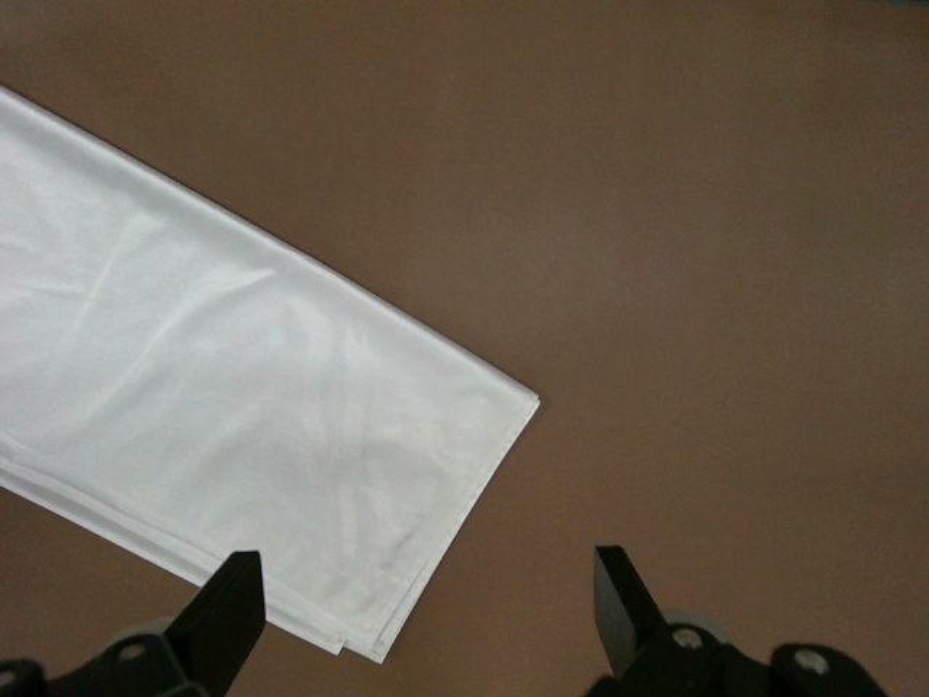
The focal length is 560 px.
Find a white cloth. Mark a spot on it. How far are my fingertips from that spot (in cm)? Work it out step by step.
Where the fingertips would meet: at (430, 555), depth ≈ 16.4 cm
White cloth: at (211, 398), depth ≈ 58.2 cm
Ahead = object depth − fingertip depth = 58.2 − 16.4 = 41.8 cm
Right of the fingertips ≈ -25.6 cm
Down from the fingertips ≈ -1.0 cm
Straight-line distance = √(ahead² + right² + down²) = √(41.8² + (-25.6)² + (-1.0)²) = 49.0 cm
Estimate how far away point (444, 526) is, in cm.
60.3
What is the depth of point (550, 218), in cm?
59.2
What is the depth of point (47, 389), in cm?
57.0
